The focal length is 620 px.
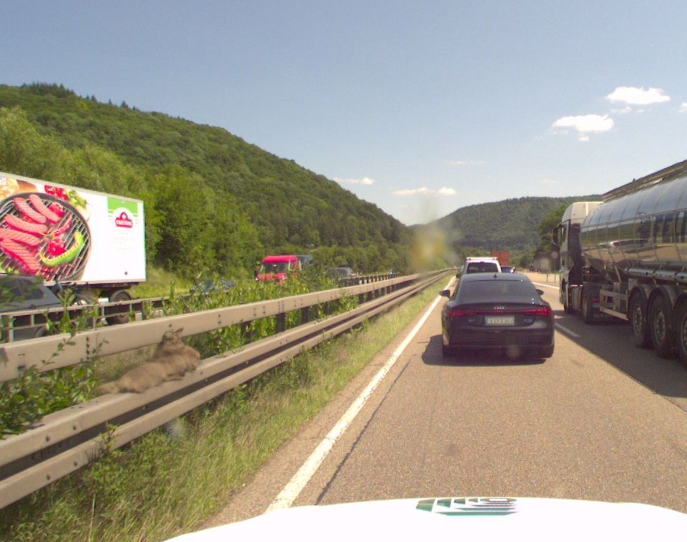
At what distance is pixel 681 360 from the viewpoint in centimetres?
888

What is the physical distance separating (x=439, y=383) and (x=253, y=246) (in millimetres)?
72905

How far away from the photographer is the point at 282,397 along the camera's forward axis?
6752mm

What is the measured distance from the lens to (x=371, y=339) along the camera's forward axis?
11.8 metres

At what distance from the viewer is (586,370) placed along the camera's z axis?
8.40 m

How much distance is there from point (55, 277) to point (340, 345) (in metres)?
6.52

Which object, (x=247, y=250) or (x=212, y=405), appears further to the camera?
(x=247, y=250)

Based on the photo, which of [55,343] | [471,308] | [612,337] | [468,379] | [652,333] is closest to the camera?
[55,343]

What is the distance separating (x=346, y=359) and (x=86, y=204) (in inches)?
495

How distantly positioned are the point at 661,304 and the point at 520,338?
99.7 inches

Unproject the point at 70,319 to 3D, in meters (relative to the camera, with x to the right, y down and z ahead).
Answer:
(-3.15, 0.57, 8.16)

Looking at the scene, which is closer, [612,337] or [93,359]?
[93,359]

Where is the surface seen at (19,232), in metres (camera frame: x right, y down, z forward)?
(-7.51, -0.93, 16.57)

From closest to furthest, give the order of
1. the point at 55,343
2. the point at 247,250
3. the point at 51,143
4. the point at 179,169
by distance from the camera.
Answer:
the point at 55,343
the point at 51,143
the point at 179,169
the point at 247,250

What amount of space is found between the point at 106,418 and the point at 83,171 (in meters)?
46.2

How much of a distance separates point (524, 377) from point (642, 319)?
156 inches

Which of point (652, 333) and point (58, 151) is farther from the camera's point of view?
point (58, 151)

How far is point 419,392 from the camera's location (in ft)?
24.3

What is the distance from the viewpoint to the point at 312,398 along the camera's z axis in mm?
7034

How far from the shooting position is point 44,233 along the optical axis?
17477 mm

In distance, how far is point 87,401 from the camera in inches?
169

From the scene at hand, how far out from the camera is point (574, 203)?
18175mm

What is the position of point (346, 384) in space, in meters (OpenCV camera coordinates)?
(0.11, 1.44, 8.11)
